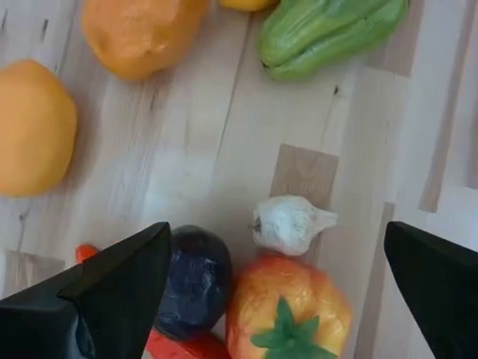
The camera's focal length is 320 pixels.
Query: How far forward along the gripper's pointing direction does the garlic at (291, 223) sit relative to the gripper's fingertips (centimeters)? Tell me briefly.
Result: About 8.4 cm.
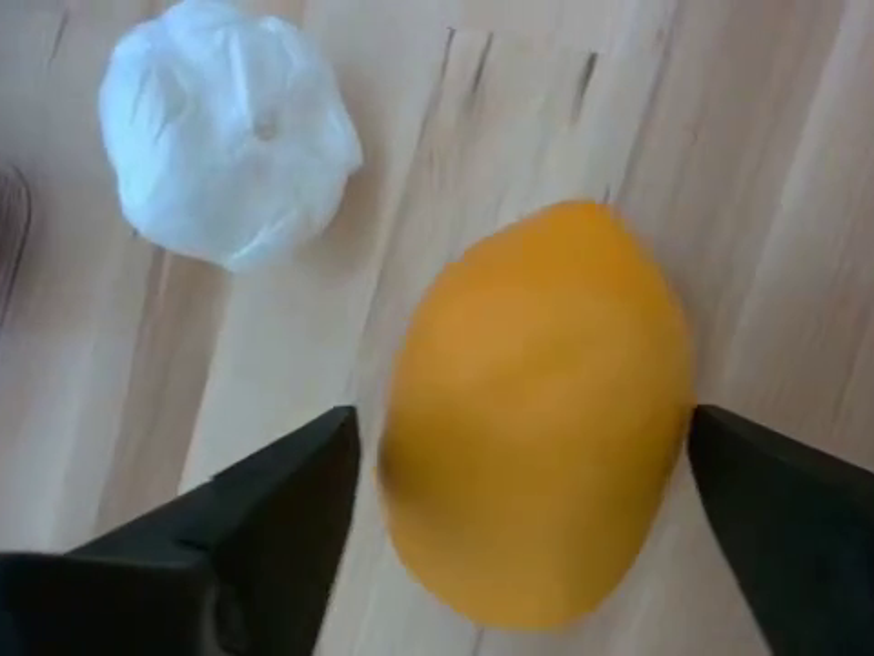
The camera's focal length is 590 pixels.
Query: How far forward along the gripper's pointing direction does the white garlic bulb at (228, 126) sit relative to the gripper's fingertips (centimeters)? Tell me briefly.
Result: About 3.0 cm.
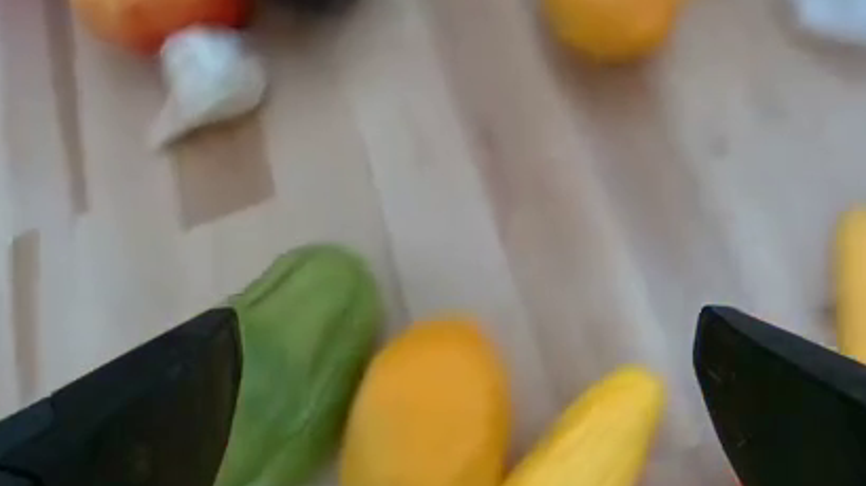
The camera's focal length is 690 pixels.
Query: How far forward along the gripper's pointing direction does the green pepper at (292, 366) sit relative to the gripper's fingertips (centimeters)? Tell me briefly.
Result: About 10.2 cm.
